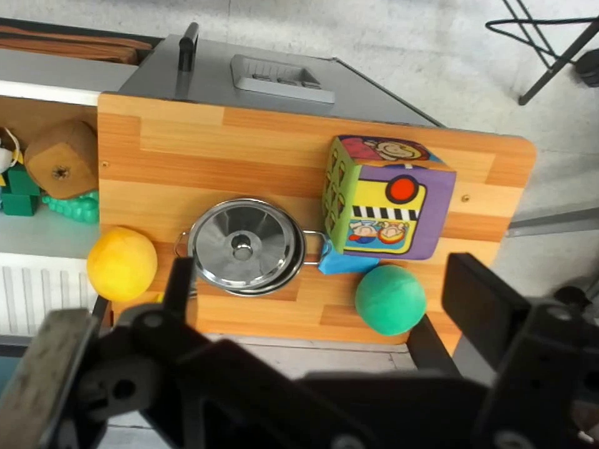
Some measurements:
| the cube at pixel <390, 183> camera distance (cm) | 35.0 |
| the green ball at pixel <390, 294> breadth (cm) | 6.3 |
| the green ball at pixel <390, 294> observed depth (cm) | 42.3 |
